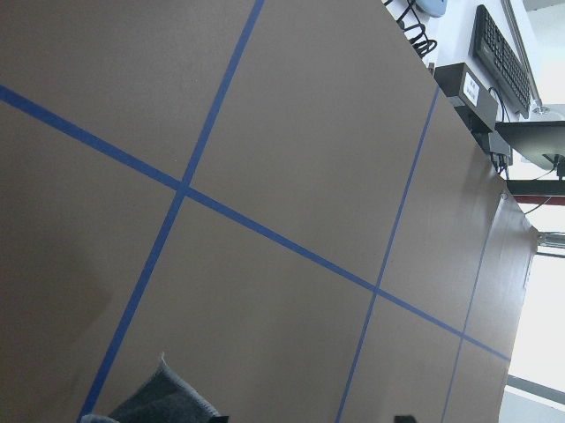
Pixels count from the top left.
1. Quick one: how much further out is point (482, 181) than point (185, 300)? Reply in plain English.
I'd say 20.4 inches.
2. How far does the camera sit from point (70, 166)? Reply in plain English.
Somewhere near 13.3 inches.
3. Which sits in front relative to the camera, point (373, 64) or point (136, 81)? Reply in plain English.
Point (136, 81) is the nearer one.
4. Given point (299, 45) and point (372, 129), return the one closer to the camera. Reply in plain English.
Point (299, 45) is closest.
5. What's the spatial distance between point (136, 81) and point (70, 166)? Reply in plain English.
Around 3.8 inches.
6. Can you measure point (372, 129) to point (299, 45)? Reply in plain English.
~7.2 inches
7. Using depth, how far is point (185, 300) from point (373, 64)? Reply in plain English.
Close to 17.2 inches.
